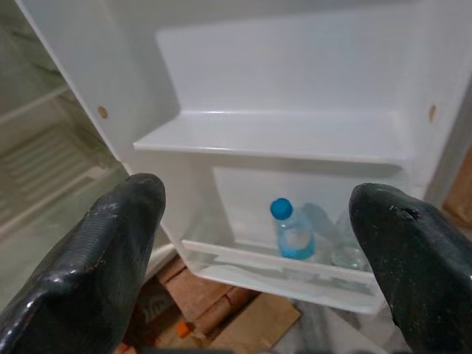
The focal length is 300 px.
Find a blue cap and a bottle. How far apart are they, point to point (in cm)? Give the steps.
Blue cap: pixel (281, 206), depth ≈ 42.2 cm
Bottle: pixel (296, 239), depth ≈ 45.3 cm
Difference across the image ≈ 5.9 cm
Depth difference = 45.3 - 42.2 = 3.1 cm
Total distance = √(difference across the image² + depth difference²) = √(5.9² + 3.1²) = 6.7 cm
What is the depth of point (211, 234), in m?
0.58
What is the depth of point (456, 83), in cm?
20.3
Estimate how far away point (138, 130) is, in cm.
39.2
